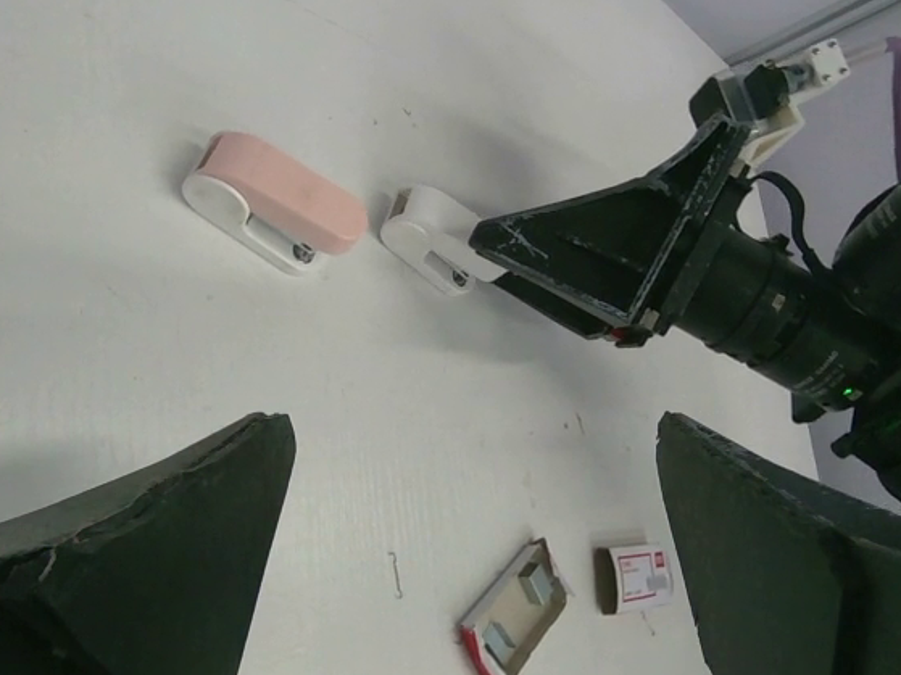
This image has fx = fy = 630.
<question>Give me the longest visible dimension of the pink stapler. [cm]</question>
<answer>6.1 cm</answer>
